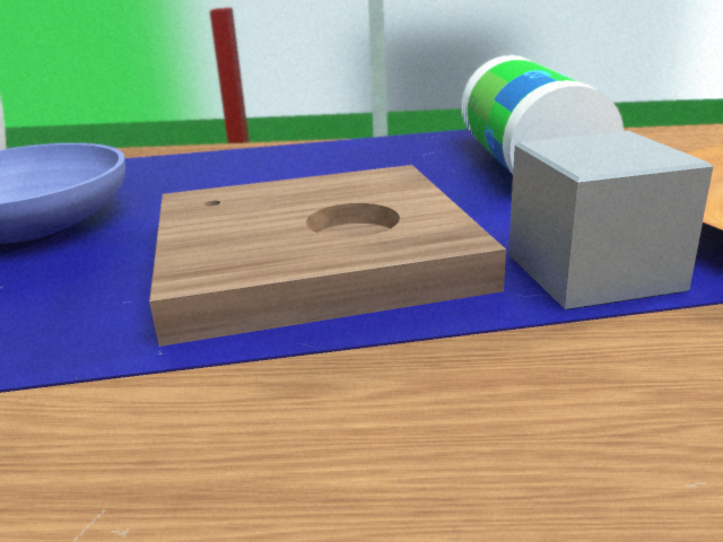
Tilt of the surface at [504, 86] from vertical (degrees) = 48
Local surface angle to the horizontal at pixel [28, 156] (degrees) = 79
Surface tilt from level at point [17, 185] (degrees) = 37
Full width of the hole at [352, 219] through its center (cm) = 4.6
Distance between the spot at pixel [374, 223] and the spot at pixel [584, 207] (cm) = 11.9
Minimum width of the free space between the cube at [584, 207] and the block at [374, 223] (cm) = 1.6
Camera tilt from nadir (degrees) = 64
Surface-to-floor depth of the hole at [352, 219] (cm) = 1.1
